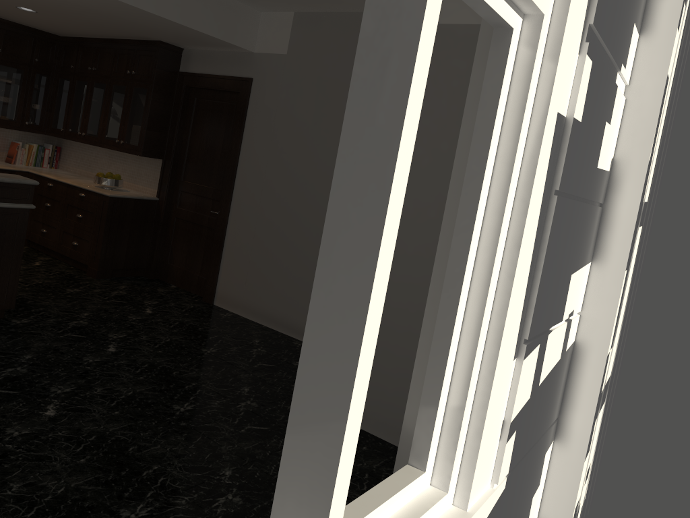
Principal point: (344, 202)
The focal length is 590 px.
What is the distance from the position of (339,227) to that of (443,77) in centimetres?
252

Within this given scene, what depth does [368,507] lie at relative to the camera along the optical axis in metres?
1.63

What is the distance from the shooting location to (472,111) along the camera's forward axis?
2.00 meters

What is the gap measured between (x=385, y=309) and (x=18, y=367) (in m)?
2.35

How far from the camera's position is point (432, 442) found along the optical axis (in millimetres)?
1895

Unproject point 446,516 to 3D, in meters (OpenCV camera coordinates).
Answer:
(0.32, 1.00, 1.89)

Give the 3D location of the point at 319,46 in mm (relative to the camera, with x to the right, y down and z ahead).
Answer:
(-234, -1440, 5501)

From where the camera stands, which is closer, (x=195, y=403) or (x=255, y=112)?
(x=195, y=403)

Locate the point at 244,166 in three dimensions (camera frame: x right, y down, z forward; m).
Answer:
(-1.01, -0.36, 5.97)

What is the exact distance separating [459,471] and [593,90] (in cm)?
144

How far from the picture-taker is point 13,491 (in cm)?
254

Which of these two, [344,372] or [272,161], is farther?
[272,161]

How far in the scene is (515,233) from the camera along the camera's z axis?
6.25ft

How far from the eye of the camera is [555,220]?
83.0 inches

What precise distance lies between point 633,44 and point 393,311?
1.99 meters

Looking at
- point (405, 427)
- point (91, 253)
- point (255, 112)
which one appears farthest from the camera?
point (91, 253)

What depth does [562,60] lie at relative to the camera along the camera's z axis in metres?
1.89

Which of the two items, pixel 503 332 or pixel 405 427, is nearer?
pixel 503 332

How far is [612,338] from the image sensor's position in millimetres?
2884

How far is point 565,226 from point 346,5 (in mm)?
3505

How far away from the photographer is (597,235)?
289 centimetres

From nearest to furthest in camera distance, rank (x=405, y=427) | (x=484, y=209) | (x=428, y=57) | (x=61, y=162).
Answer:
1. (x=428, y=57)
2. (x=484, y=209)
3. (x=405, y=427)
4. (x=61, y=162)

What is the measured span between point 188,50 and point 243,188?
1799 millimetres
